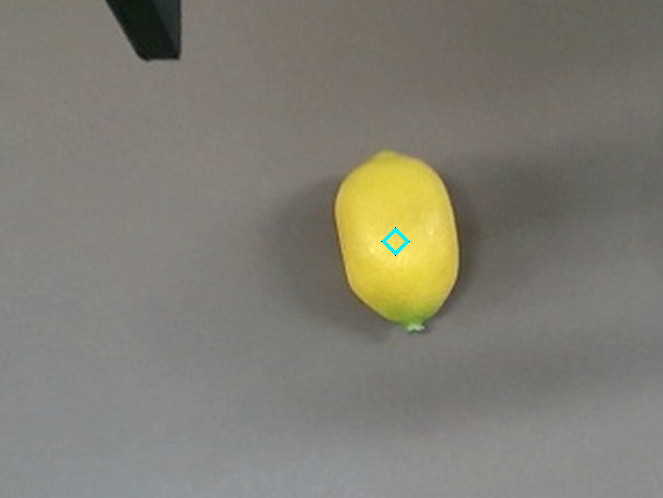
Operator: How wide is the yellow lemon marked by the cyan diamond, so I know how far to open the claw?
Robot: ~57mm
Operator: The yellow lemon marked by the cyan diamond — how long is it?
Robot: ~91mm
